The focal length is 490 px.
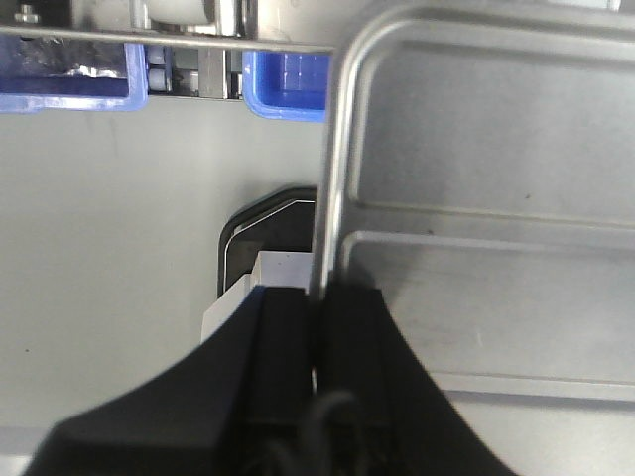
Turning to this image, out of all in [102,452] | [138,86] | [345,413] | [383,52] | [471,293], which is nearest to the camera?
[102,452]

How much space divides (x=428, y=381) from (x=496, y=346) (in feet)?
0.232

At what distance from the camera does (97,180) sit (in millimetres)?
929

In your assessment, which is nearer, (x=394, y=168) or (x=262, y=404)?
(x=262, y=404)

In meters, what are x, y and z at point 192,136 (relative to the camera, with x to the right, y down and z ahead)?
(-0.214, -0.151, 0.929)

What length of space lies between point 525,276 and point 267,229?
789mm

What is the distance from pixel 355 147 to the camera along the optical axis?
0.119 m

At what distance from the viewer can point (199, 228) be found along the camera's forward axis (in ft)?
3.249

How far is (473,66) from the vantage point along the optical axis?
4.52 inches

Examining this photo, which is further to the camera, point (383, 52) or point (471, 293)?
point (471, 293)

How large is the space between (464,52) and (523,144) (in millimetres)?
28

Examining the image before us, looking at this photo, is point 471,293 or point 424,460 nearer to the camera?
point 424,460

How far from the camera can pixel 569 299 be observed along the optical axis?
141 millimetres

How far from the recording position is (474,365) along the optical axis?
0.147m

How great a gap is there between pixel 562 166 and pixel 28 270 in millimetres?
1097

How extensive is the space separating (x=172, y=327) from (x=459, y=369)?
97.2 centimetres

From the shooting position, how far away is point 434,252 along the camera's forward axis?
131 millimetres

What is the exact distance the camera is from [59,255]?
956 mm

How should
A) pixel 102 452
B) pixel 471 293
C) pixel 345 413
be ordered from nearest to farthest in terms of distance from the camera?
pixel 102 452, pixel 345 413, pixel 471 293

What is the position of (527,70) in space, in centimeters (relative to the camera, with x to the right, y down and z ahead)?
(5.2, -3.4, 11.6)

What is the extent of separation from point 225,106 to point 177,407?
0.990 m

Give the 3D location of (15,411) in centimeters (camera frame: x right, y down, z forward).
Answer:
(-66.7, 44.8, 113.1)

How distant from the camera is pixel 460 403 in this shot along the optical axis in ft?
0.495
